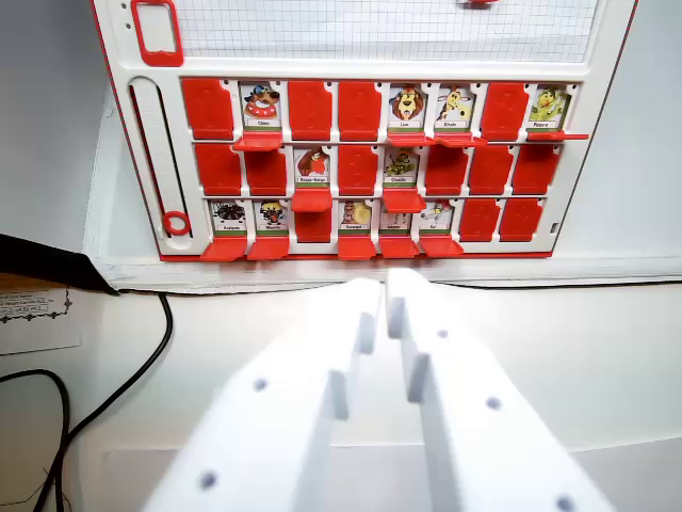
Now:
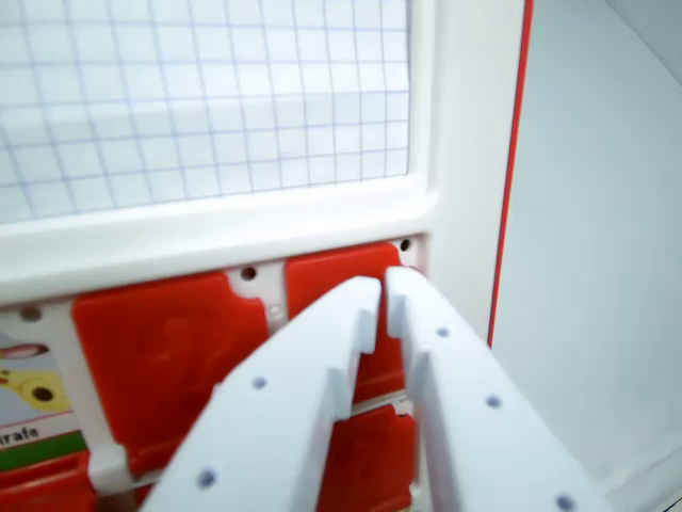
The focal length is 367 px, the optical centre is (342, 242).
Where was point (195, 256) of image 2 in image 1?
[520, 76]
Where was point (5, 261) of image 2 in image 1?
[481, 69]
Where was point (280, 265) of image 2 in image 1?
[538, 84]
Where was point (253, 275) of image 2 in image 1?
[528, 86]
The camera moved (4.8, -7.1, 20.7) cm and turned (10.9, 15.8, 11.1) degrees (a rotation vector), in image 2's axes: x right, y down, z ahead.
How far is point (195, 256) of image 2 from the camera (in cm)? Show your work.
Match in image 1: (520, 76)
Lens distortion: small
Corrected for the turn = (520, 76) rotated by (-10.9, -15.8, -11.1) degrees = (377, 146)
Parallax in x = 377 − 195 = 182 px
Pixels from centre = 377 − 342 = 35 px
Depth = (focal length × move right − pixels from centre × move ahead) ÷ parallax = (367 × 4.8 − 35 × 20.7) ÷ 182 = (1761.6 − 724.5) ÷ 182 = 1037.1 ÷ 182 = 5.7 cm
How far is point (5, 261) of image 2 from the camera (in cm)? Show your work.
Match in image 1: (481, 69)
Lens distortion: small
Corrected for the turn = (481, 69) rotated by (-10.9, -15.8, -11.1) degrees = (344, 143)
Parallax in x = 344 − 5 = 339 px
Pixels from centre = 344 − 342 = 2 px
Depth = (focal length × move right − pixels from centre × move ahead) ÷ parallax = (367 × 4.8 − 2 × 20.7) ÷ 339 = (1761.6 − 41.4) ÷ 339 = 1720.2 ÷ 339 = 5.1 cm
